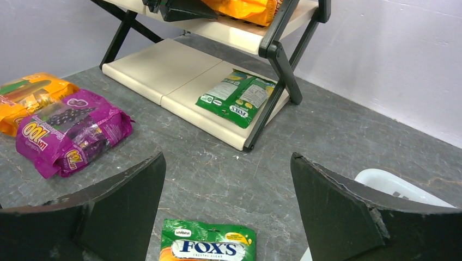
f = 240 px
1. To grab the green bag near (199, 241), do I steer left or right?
I'd say left.
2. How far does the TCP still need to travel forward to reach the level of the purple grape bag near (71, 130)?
It's 16.9 centimeters.
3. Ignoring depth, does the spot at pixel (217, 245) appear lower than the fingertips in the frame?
Yes.
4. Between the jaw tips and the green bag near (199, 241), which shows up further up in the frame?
The jaw tips are further up in the frame.
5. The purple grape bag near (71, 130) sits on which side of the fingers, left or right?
Left, I think.
